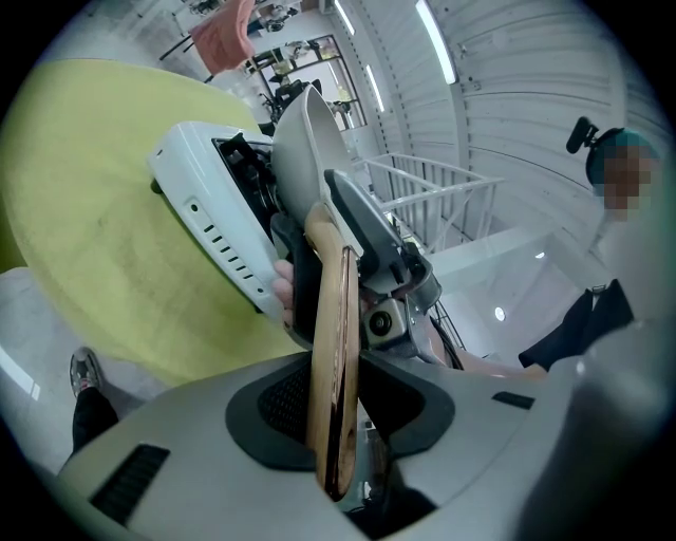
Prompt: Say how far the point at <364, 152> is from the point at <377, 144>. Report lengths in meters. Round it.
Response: 0.49 meters

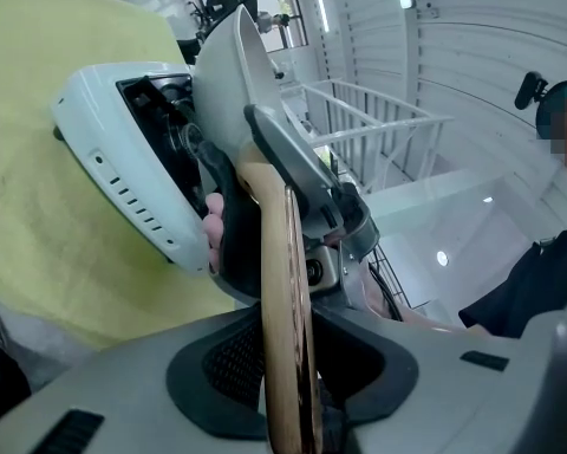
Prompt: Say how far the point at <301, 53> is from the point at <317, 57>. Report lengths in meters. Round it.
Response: 0.41 meters

